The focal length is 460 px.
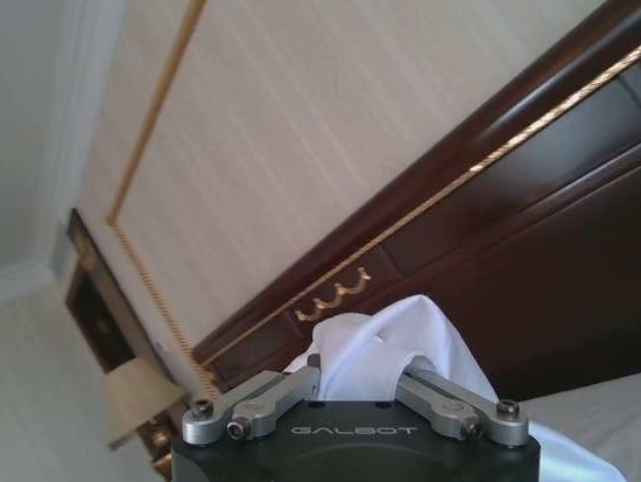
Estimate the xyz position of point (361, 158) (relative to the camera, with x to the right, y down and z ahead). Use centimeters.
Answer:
(11.2, -22.2, 123.9)

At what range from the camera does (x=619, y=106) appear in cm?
78.9

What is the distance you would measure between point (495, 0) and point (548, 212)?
16.86 inches

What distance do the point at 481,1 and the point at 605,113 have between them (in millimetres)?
329

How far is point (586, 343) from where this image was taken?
3.131 feet

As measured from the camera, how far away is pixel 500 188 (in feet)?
3.159

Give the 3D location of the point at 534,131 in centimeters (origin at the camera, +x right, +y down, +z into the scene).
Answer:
(41.0, -21.0, 88.2)

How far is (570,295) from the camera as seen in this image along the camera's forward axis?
3.084 feet

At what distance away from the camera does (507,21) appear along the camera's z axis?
2.952ft

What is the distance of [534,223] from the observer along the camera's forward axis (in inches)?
37.07

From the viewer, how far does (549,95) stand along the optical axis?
2.765 ft

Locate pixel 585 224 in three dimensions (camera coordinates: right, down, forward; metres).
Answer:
(0.512, -0.031, 0.882)

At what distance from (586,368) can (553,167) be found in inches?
17.30

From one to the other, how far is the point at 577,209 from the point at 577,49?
28.7 centimetres

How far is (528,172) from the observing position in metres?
0.918

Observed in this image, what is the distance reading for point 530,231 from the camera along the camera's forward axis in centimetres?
95.2

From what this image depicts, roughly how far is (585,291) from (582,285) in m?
0.013
